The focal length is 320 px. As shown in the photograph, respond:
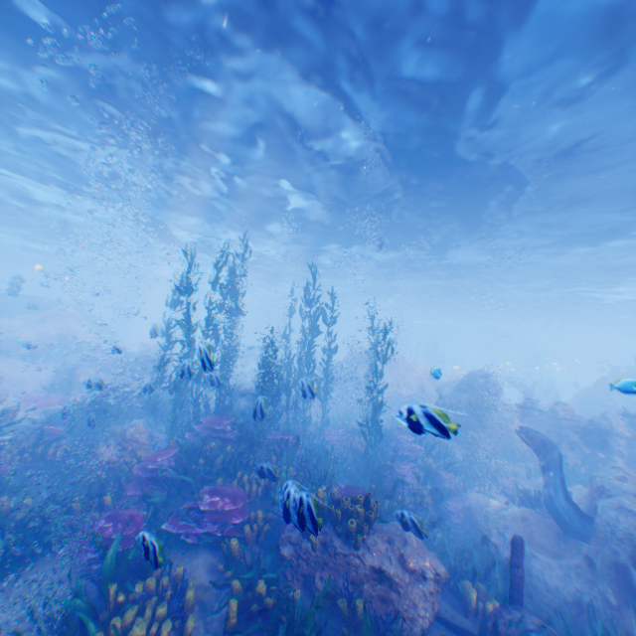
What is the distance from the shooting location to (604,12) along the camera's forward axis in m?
7.05

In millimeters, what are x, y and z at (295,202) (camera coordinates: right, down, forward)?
(-1270, -6576, 18062)

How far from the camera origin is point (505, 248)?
21.4 metres

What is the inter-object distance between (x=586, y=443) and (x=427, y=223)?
1330 cm

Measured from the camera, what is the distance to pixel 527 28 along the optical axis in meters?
7.57

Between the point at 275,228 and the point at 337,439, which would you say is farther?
the point at 275,228

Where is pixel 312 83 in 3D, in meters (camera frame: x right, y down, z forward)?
(-0.17, -7.26, 9.87)

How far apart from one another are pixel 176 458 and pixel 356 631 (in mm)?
6042

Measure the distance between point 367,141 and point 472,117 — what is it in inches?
144

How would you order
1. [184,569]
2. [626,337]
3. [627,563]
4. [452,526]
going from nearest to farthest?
1. [184,569]
2. [627,563]
3. [452,526]
4. [626,337]

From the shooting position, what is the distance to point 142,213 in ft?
74.0

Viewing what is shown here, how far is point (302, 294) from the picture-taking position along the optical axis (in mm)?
49250

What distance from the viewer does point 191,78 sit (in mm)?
10180

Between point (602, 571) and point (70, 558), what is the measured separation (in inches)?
425

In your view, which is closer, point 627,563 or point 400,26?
point 627,563

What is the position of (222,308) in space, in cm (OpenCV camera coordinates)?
(-434, -43, 1439)

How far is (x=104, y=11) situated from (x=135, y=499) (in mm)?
12271

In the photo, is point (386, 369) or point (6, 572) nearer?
point (6, 572)

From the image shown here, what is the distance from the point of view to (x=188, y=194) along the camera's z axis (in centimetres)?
1866

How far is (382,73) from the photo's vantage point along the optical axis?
9203 mm

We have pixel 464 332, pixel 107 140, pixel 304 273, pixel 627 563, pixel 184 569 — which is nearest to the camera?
pixel 184 569

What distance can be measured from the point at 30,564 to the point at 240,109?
13436 mm

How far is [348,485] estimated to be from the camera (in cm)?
795
